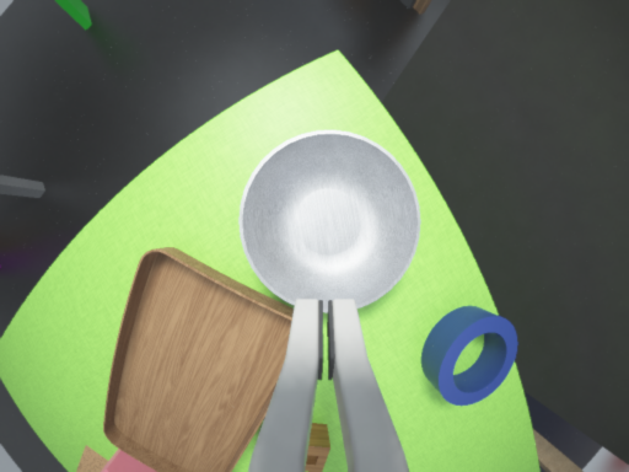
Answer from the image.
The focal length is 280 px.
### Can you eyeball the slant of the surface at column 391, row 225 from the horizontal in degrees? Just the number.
43

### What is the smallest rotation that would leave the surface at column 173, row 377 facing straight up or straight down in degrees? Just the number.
0

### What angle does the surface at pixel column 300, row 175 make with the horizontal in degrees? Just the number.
35

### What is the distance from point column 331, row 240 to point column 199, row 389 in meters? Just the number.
0.23

